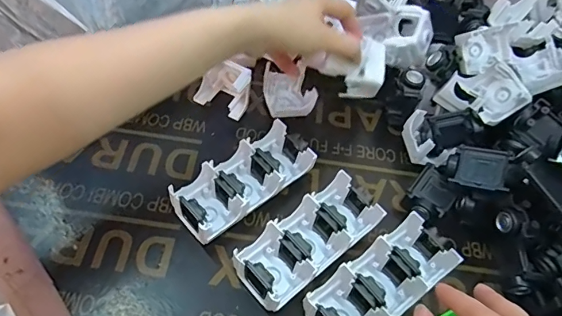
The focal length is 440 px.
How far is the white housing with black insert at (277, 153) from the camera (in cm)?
43.9
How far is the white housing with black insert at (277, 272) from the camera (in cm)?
37.1
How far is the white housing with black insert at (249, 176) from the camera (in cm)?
42.1
